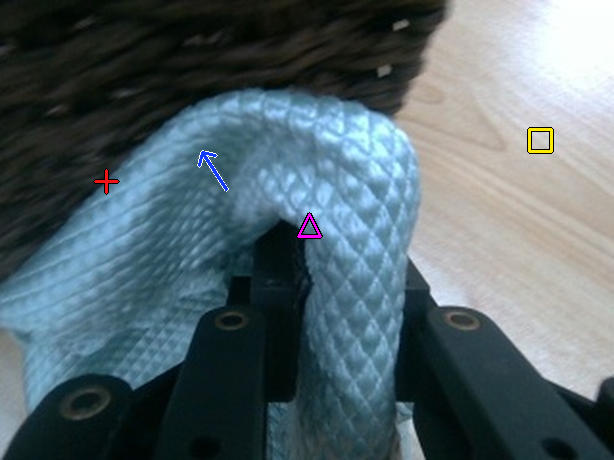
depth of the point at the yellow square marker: 0.141 metres
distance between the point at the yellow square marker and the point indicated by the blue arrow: 0.119 metres
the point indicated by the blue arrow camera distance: 0.071 metres
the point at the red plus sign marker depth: 0.074 metres
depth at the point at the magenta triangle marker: 0.070 metres
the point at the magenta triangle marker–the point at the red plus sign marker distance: 0.038 metres
